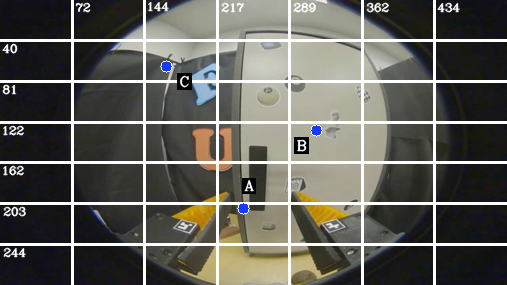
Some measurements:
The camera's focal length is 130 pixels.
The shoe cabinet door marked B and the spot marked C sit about 123.3 cm from each other.
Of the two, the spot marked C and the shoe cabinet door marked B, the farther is the spot marked C.
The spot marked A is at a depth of 26.7 cm.
